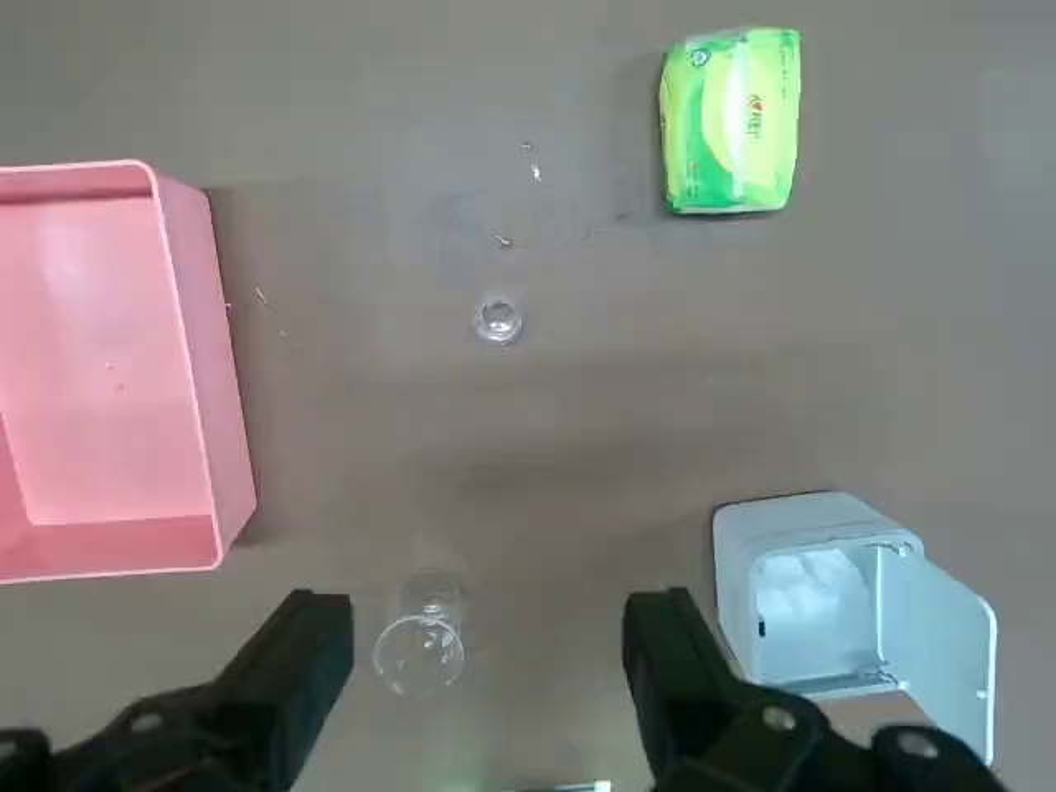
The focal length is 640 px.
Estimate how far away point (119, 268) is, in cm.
56.5
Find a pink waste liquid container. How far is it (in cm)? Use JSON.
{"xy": [98, 381], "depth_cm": 58.6}
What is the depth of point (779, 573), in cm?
64.0
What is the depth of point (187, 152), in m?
0.55
